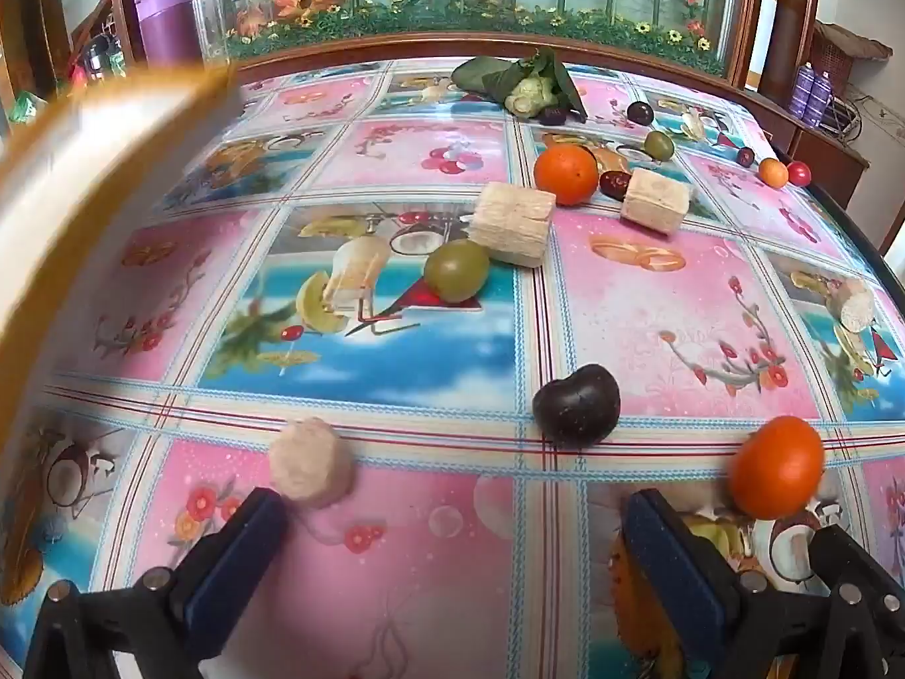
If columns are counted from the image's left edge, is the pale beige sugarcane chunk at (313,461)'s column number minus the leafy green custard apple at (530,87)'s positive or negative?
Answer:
negative
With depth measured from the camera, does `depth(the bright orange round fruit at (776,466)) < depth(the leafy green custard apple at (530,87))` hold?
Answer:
yes
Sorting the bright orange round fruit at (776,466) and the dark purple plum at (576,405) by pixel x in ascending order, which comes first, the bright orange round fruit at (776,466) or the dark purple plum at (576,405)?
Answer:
the dark purple plum
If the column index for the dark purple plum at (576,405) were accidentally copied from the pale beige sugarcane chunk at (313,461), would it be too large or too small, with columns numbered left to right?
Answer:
too small
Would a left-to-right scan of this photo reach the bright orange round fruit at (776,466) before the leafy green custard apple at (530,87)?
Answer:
no
